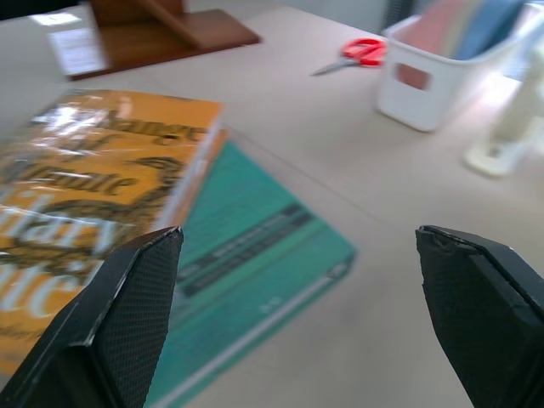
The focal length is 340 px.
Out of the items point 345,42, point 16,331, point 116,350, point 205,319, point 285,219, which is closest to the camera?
point 116,350

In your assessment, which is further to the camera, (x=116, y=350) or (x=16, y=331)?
(x=16, y=331)

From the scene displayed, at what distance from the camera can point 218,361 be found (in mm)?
196

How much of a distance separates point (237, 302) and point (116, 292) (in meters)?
0.160

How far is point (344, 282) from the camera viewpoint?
232 millimetres

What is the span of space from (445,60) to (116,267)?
13.29 inches

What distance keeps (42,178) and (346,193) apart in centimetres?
23.3

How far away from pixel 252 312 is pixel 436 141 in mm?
269

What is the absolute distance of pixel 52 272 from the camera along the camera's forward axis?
17.6 centimetres

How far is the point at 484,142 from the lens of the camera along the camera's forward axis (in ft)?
1.136

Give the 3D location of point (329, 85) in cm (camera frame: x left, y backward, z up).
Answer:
(-8.0, -43.2, 15.5)

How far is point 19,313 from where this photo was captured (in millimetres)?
161

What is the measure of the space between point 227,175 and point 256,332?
141 millimetres

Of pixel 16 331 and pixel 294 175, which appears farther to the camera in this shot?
pixel 294 175

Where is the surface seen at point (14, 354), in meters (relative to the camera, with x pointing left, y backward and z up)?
(0.114, -0.149, -0.067)

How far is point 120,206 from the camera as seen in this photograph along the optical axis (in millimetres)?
209

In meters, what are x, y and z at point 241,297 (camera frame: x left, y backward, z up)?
(0.017, -0.217, -0.060)

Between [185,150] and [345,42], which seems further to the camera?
[345,42]

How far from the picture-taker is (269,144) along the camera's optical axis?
13.35 inches

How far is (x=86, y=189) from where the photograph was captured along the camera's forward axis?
0.720 feet

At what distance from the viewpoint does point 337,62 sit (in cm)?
47.9

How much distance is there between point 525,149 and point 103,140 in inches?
15.62

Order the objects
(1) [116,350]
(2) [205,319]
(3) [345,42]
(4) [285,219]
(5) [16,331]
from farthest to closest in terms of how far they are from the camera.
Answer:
(3) [345,42]
(4) [285,219]
(2) [205,319]
(5) [16,331]
(1) [116,350]
